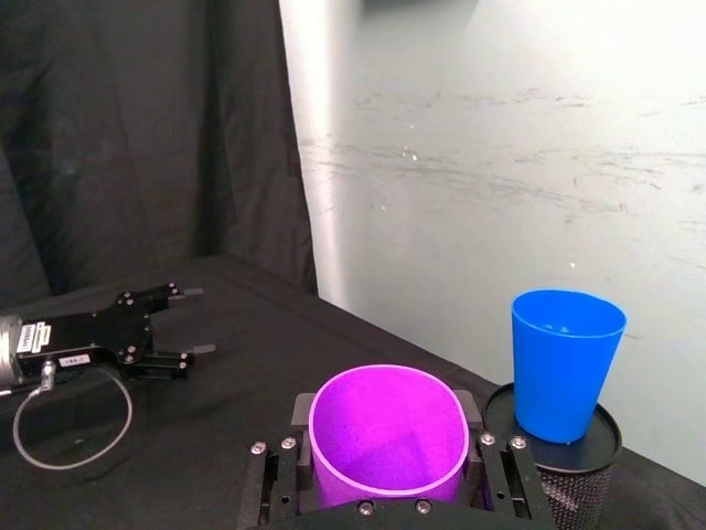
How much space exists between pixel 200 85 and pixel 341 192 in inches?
14.99

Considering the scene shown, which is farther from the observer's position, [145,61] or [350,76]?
[350,76]

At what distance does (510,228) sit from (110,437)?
0.637m

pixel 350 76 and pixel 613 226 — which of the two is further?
pixel 350 76

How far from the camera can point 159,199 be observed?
821 millimetres

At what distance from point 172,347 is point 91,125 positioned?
1.434 ft

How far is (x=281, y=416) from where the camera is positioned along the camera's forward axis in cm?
44.1

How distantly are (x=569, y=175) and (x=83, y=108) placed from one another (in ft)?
2.588

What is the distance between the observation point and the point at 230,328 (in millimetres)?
614

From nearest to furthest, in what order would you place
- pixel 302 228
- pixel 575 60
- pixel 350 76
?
1. pixel 575 60
2. pixel 350 76
3. pixel 302 228

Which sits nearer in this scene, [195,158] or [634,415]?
[634,415]

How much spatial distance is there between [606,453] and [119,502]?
0.362m

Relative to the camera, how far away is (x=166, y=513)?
0.339m

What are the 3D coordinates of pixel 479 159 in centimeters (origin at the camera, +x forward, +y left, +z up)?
(74.1, -21.7, 18.1)

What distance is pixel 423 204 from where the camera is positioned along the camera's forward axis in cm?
86.0

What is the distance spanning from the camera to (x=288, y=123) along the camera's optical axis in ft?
3.069

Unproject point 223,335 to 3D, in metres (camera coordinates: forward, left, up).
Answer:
(0.598, 0.177, -0.096)

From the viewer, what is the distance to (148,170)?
0.797m

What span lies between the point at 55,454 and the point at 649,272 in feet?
2.408

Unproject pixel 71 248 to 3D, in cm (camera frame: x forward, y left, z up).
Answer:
(76.7, 50.0, 3.0)

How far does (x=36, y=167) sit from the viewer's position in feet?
2.316

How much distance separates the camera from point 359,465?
6.63 inches

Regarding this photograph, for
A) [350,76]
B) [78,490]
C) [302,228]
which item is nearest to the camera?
[78,490]
